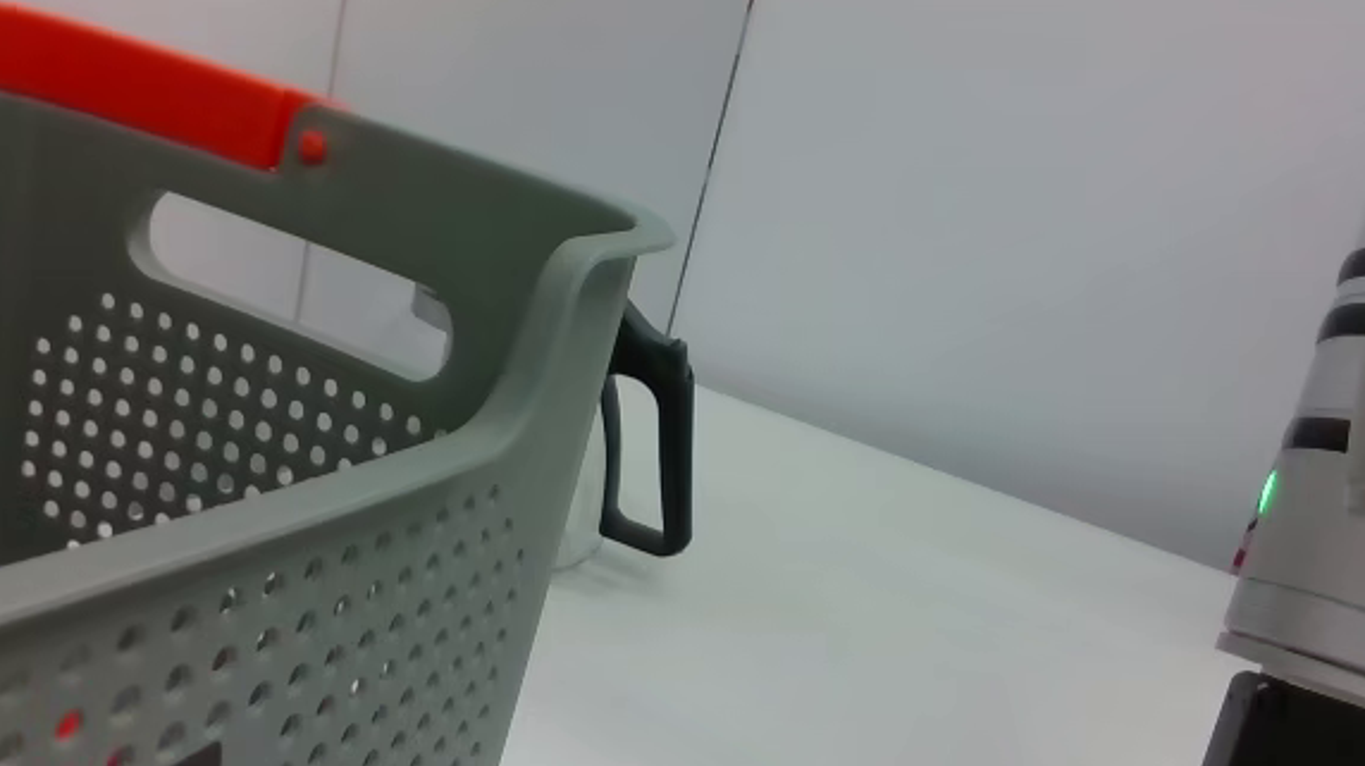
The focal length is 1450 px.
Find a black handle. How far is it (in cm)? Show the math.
Pixel: (645, 356)
Opposite edges: (647, 323), (647, 552)
Size in pixels = 552 - 323 = 229 px
Actual size ≈ 10.0 cm
Depth = focal length × actual size / size in pixels = 1450 × 10.0 / 229 = 63.3 cm
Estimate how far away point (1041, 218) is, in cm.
89.7
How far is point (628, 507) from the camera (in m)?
0.698
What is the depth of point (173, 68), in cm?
41.3
